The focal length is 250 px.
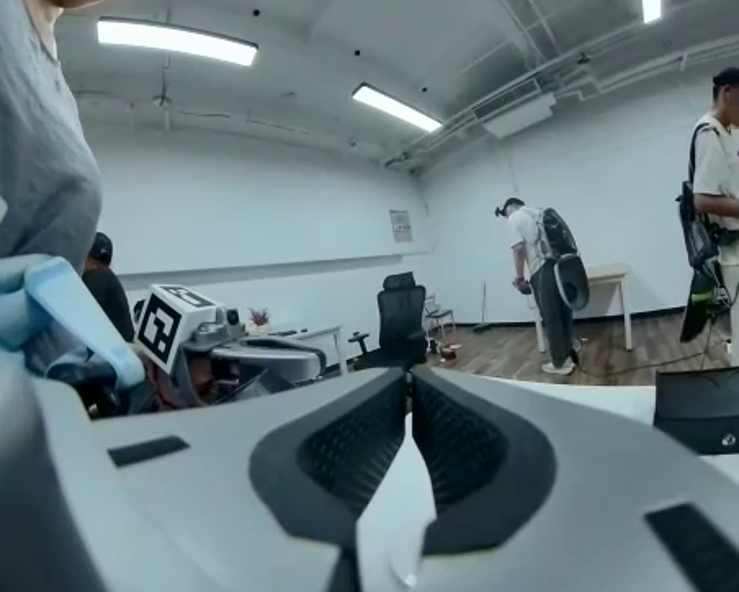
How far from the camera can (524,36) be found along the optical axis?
1.323m

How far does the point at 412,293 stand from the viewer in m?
2.283

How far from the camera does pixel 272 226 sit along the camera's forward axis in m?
2.858

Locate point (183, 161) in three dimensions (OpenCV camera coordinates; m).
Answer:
(-2.146, -1.381, 2.214)

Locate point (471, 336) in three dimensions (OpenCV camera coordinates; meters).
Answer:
(1.509, 0.640, 3.535)

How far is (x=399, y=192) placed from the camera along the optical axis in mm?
4069

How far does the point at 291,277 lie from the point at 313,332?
3.644 feet

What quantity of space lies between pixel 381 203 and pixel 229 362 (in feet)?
12.915

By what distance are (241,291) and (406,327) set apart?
1.862 m

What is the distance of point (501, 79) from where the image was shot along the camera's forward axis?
2.136 m

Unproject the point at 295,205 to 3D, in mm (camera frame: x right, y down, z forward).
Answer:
(-988, -1138, 3012)

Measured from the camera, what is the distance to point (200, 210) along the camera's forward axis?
2377mm

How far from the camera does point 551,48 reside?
1445 mm

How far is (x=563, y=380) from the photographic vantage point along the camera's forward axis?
1665 millimetres

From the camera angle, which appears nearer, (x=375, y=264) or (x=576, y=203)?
(x=576, y=203)

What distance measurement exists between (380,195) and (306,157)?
133.3cm

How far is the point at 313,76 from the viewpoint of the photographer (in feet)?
6.545

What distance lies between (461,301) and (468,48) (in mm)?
3728

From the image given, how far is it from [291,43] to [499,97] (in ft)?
7.830

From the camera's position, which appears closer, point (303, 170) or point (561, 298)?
point (561, 298)

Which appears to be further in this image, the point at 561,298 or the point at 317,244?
the point at 317,244
